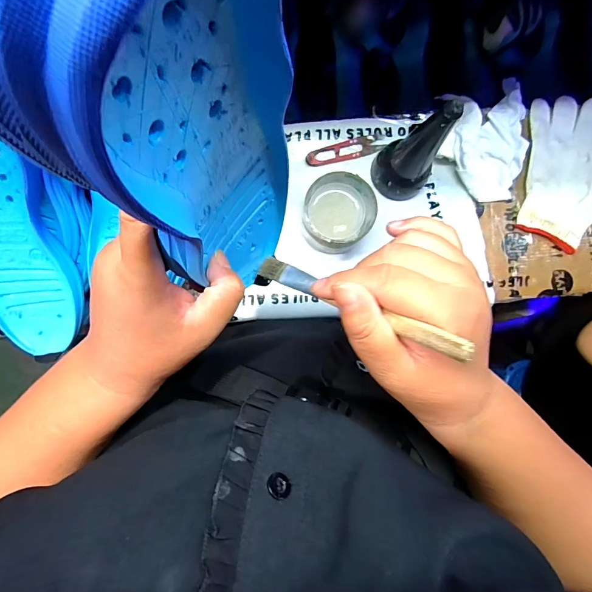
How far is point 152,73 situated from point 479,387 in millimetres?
211

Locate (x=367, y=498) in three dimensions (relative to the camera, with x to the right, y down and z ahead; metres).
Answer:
(0.032, 0.093, 0.162)

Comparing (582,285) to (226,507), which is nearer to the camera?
(226,507)

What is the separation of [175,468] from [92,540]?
0.042 m

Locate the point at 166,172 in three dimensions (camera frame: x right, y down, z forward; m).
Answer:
(-0.046, -0.043, 0.123)

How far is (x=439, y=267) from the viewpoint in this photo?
0.196 m

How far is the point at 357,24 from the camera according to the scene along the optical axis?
0.503 metres

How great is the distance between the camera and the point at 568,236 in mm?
475

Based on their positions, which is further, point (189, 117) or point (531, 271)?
point (531, 271)

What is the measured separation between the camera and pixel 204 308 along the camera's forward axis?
0.675ft

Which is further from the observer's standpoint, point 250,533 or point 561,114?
point 561,114

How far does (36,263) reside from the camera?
344 millimetres

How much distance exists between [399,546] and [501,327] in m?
1.131

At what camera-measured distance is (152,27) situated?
0.087 metres

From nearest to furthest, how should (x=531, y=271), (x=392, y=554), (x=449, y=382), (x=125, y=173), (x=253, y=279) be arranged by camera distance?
(x=125, y=173) → (x=392, y=554) → (x=449, y=382) → (x=253, y=279) → (x=531, y=271)

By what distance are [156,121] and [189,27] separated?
0.026 m

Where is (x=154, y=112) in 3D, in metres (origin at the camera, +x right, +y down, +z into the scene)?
(-0.042, -0.053, 0.103)

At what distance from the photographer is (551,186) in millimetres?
478

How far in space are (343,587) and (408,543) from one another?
0.031 m

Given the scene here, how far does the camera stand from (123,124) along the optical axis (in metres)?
0.094

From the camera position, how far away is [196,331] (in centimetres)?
20.6

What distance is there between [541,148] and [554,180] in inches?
1.77

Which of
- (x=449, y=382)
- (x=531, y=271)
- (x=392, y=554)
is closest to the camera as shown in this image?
(x=392, y=554)
